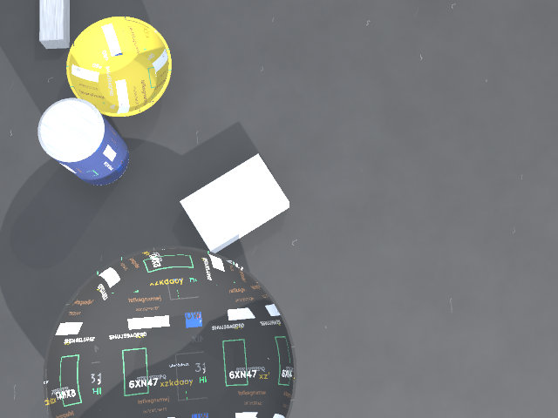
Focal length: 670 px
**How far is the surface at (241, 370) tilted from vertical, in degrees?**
58 degrees

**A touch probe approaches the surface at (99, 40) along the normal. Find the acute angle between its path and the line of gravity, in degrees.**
63 degrees

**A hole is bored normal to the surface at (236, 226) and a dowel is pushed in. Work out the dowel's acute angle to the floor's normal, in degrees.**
1 degree

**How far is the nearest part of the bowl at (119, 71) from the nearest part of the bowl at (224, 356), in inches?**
6 inches

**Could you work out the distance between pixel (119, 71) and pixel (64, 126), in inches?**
6 inches

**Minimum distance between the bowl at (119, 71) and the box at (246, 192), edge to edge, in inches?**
4 inches

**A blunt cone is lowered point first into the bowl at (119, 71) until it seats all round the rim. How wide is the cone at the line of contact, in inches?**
4 inches

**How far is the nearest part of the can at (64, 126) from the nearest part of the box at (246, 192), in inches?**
3 inches

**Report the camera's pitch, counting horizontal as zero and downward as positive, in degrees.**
80 degrees

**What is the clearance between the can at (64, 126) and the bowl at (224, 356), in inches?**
4 inches

